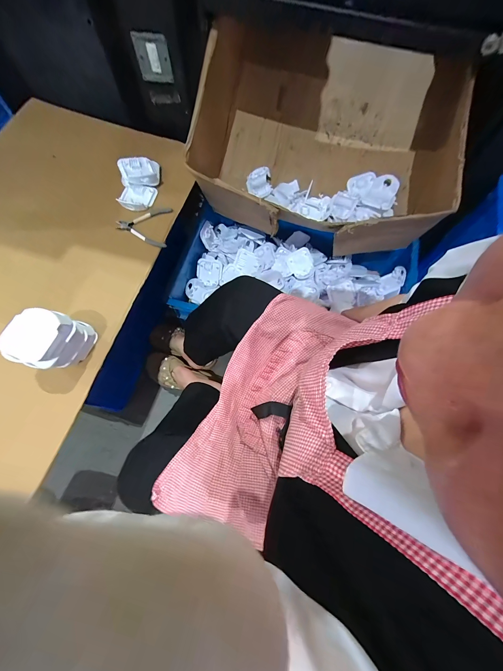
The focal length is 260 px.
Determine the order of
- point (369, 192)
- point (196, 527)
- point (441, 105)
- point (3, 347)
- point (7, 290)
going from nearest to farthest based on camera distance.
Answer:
point (196, 527)
point (3, 347)
point (7, 290)
point (441, 105)
point (369, 192)

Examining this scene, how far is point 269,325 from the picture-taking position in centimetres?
53.1

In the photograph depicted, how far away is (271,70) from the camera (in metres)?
0.74

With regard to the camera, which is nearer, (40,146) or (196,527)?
(196,527)

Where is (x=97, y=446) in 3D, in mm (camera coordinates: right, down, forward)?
(-479, 345, 799)

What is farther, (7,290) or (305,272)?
(305,272)

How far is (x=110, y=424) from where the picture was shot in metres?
0.83

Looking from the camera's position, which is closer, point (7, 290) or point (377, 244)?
point (7, 290)

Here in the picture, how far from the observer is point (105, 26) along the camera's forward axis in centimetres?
59.0

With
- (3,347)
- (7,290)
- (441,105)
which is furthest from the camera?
(441,105)

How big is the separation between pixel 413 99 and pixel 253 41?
1.539ft

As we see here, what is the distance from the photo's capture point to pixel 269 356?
0.53 m

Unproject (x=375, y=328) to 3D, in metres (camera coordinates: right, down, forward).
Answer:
(0.152, -0.009, 0.313)

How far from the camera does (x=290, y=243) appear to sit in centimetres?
99.3

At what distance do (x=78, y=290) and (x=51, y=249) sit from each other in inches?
5.54

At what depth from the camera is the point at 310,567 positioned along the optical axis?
0.18m

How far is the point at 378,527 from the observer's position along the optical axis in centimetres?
17.0

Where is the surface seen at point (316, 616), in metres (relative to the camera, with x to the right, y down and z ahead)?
(0.039, 0.167, 0.153)

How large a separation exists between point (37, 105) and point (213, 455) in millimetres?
971

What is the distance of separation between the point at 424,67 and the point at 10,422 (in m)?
1.22

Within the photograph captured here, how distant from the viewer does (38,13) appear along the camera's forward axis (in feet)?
1.96

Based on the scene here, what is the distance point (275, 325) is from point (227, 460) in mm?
271

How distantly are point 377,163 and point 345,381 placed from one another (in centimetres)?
86.7
